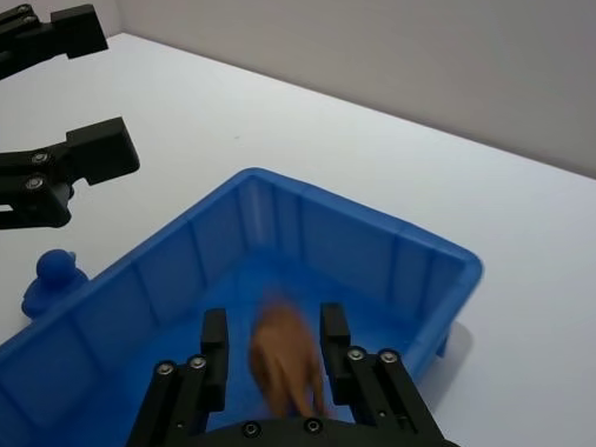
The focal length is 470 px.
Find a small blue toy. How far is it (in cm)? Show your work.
Location: (52, 280)
Opposite edges: (22, 299), (75, 260)
Size in pixels = sqrt((75 - 22)**2 + (299 - 260)**2) = 66 px
Real size ~ 4.7 cm
Distance from the camera = focal length * real size / size in pixels = 470 * 4.7 / 66 = 33.5 cm
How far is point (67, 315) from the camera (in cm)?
25.8
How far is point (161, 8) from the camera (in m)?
0.730
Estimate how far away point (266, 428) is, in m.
0.110
